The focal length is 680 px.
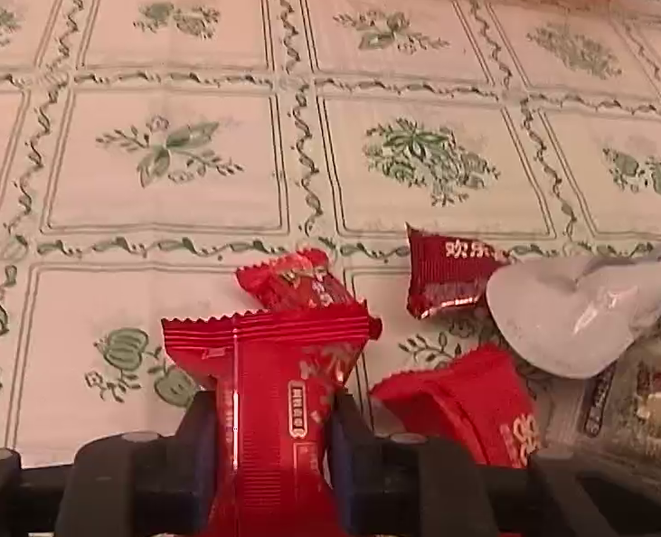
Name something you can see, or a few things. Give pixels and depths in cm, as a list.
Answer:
- red snack packet [270, 431]: 13.8 cm

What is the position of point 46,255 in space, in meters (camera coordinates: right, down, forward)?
(-0.093, -0.004, 0.209)

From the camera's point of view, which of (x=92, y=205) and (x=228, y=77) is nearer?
(x=92, y=205)

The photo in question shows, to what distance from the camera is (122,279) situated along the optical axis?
20.8 centimetres

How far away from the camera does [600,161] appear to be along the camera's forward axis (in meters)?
0.280

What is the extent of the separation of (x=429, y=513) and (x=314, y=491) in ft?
0.183

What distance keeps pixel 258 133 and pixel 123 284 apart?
84 millimetres

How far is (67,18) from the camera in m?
0.284

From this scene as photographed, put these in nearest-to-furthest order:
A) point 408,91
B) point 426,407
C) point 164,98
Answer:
point 426,407 → point 164,98 → point 408,91

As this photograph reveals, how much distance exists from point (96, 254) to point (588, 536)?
0.591 ft

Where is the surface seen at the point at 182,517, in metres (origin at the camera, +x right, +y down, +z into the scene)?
(-0.021, 0.037, 0.093)

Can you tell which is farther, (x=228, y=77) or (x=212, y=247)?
(x=228, y=77)

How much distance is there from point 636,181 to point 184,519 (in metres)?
0.253

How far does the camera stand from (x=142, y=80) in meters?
0.265

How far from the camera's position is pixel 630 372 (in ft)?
0.631

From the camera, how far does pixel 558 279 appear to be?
209 millimetres

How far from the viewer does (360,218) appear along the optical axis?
0.239m

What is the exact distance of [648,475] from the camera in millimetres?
181
